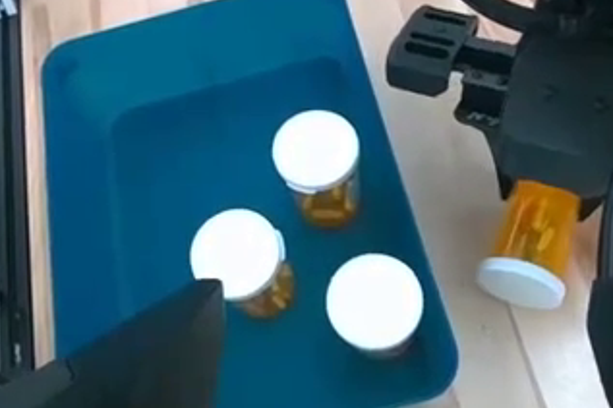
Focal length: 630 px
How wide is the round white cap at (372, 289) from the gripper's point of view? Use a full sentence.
In reality, the round white cap at (372, 289) is 4.5 cm wide.
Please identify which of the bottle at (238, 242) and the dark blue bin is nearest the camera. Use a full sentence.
Measured from the camera, the closer of the bottle at (238, 242) and the dark blue bin is the bottle.
